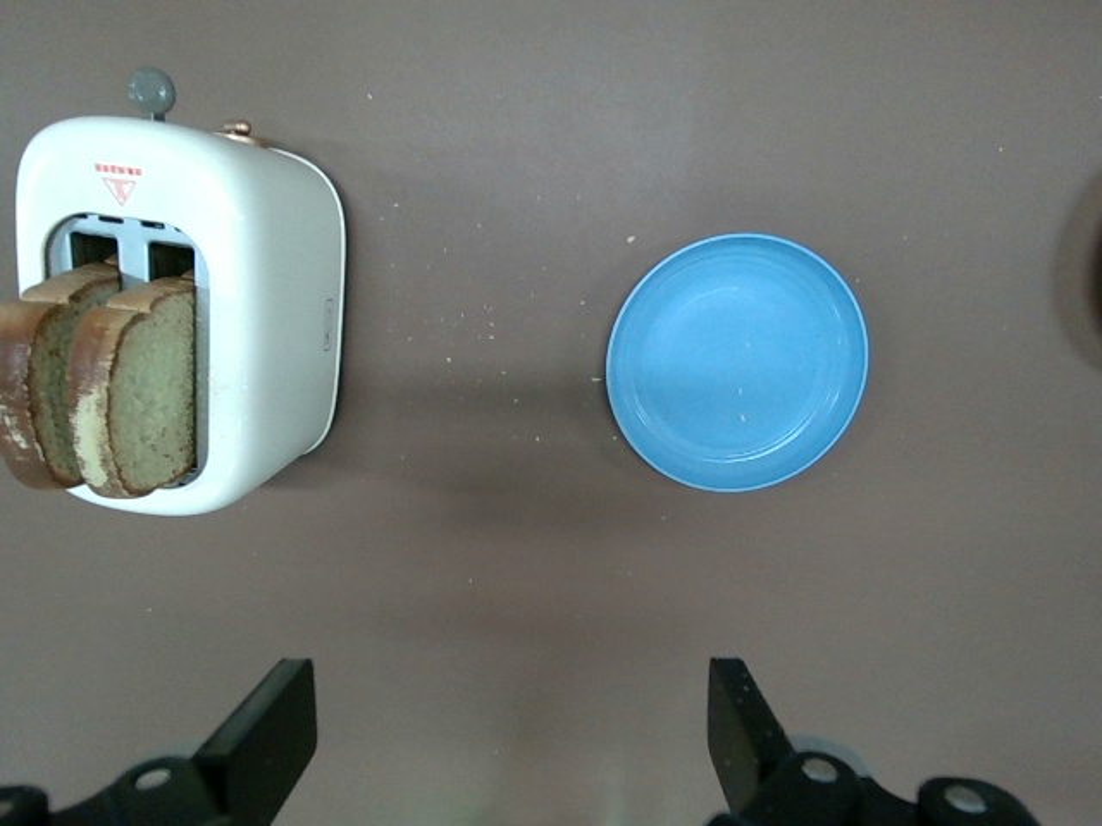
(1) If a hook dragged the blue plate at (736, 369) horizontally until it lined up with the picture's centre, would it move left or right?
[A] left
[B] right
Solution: A
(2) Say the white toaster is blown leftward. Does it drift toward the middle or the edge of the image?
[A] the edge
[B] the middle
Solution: A
